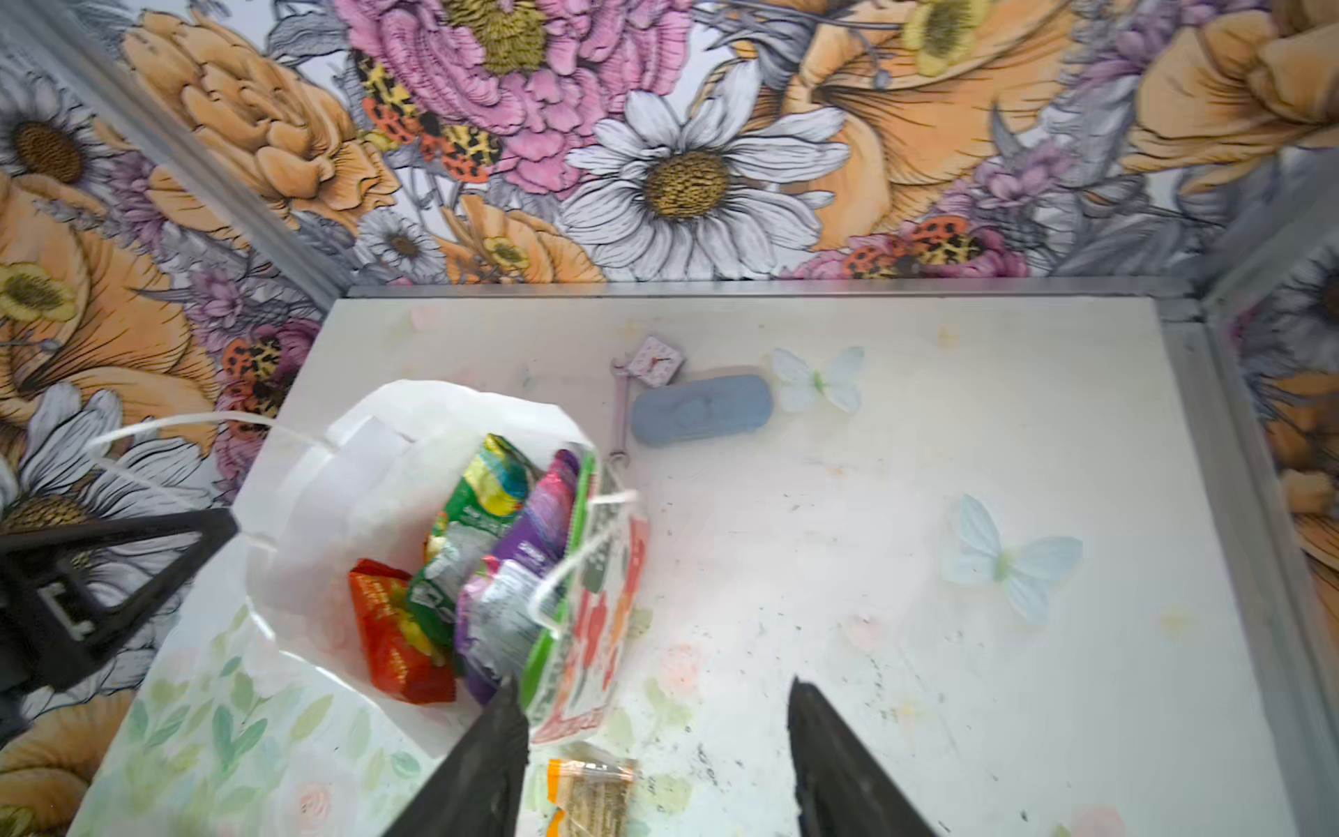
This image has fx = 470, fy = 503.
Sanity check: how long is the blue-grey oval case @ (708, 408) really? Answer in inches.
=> 6.2
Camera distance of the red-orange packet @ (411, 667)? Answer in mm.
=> 301
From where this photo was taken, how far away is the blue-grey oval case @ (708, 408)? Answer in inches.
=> 20.3
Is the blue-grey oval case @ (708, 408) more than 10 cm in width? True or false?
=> False
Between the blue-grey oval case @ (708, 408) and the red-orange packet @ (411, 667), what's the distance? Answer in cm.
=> 34.6
